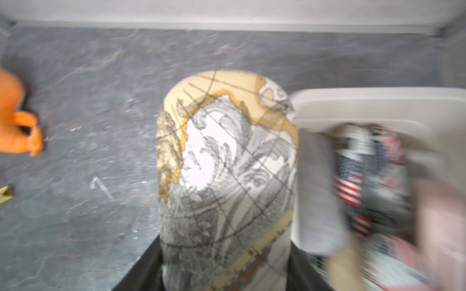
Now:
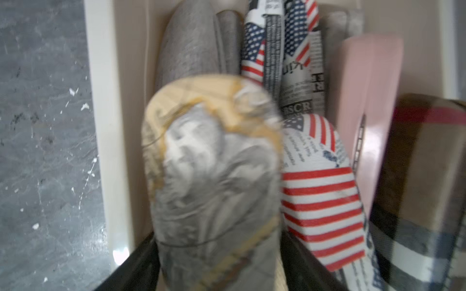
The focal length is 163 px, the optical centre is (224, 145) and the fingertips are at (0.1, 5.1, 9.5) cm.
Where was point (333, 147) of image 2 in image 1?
[418, 268]
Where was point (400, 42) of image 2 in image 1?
out of view
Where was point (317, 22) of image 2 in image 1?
[403, 160]
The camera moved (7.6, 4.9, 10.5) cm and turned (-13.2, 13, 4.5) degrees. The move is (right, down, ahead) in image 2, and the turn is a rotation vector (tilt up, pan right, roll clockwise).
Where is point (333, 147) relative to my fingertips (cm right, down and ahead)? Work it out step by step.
Same point in image 1: (418, 268)
Lens distortion: small, but non-square pixels can throw off triangulation
Depth ≈ 9.2 cm
Right of the camera = (x - centre x) × depth / focal length = (333 - 224) × 9.2 / 163 = 6.2 cm
Down from the camera = (y - centre y) × depth / focal length = (147 - 145) × 9.2 / 163 = 0.1 cm
Offset = (right, down, depth) - fingertips = (6.2, 0.1, 9.2) - (0.1, 5.1, 9.5) = (6.1, -5.0, -0.3) cm
Between the fingers? no
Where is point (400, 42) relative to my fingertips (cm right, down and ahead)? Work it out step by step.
Same point in image 1: out of view, so can't triangulate
Depth ≈ 9.2 cm
Right of the camera ≈ 10.0 cm
Down from the camera ≈ -5.5 cm
Offset = (right, down, depth) - fingertips = (10.0, -5.5, 9.2) - (0.1, 5.1, 9.5) = (9.9, -10.6, -0.3) cm
Between the fingers? no
